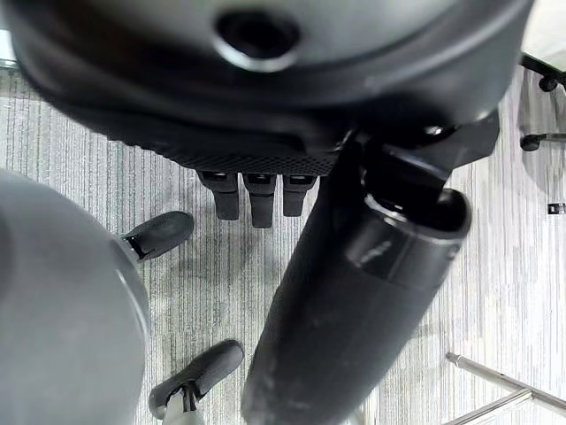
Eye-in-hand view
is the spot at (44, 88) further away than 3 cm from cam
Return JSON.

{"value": true}

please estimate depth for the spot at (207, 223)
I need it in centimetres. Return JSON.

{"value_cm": 60.5}

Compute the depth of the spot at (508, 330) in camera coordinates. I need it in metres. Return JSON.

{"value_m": 0.939}

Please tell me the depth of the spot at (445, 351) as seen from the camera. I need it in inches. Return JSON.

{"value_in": 32.9}

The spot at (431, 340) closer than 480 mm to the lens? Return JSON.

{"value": false}

